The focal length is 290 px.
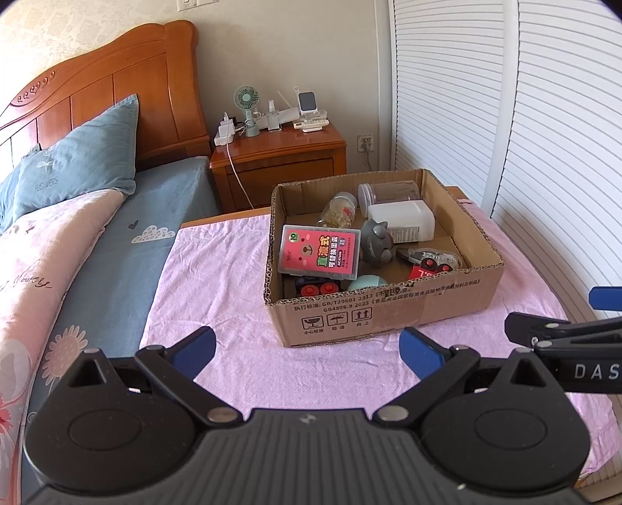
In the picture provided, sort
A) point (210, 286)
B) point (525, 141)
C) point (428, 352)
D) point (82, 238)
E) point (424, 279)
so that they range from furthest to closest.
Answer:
point (82, 238) > point (525, 141) > point (210, 286) > point (424, 279) > point (428, 352)

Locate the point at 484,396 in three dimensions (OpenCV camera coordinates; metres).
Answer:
(0.045, 0.035, 0.058)

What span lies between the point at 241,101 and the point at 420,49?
0.714 meters

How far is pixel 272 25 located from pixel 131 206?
92.3 centimetres

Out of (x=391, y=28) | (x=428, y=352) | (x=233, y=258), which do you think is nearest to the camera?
(x=428, y=352)

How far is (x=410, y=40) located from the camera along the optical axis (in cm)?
83.4

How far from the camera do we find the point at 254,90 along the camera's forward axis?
0.961 metres

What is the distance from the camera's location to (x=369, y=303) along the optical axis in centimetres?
26.3

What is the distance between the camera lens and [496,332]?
278mm

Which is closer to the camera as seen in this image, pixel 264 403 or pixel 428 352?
pixel 428 352

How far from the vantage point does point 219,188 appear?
97.9cm

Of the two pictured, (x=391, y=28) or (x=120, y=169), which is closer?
(x=120, y=169)

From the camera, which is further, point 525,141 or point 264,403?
point 525,141

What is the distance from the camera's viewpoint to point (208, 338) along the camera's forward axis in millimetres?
130

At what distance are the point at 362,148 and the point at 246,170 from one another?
2.257 feet

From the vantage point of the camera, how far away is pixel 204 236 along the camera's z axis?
0.481m

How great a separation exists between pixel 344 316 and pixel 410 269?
129mm

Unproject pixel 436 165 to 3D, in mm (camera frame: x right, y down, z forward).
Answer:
(485, -357, 966)

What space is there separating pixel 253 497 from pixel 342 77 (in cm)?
139.1

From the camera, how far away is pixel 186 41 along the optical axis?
0.803 metres

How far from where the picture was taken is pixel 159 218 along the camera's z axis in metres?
0.722

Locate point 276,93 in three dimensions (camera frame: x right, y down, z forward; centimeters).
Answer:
(-13.3, -73.3, 111.8)

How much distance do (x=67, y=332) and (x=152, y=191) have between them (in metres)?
0.563
